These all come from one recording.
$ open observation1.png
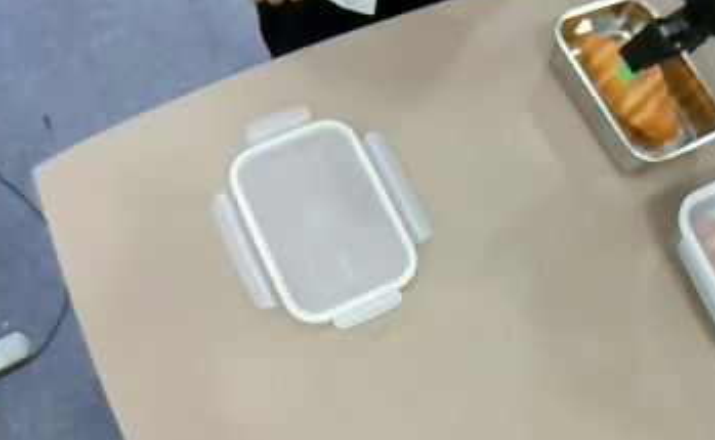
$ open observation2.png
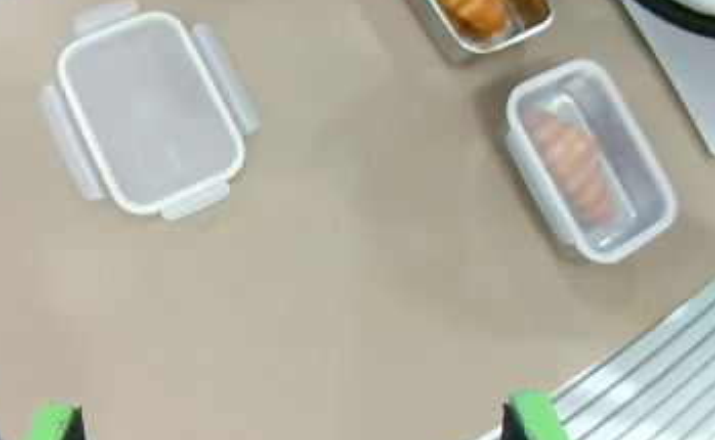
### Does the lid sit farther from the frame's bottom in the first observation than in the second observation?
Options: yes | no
no

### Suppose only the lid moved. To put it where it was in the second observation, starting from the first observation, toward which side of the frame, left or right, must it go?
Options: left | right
left

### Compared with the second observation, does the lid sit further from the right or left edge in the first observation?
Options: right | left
left

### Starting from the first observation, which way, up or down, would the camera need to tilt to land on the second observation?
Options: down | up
down

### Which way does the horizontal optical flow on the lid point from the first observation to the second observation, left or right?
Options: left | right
left

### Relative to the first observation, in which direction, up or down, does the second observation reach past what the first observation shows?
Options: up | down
down

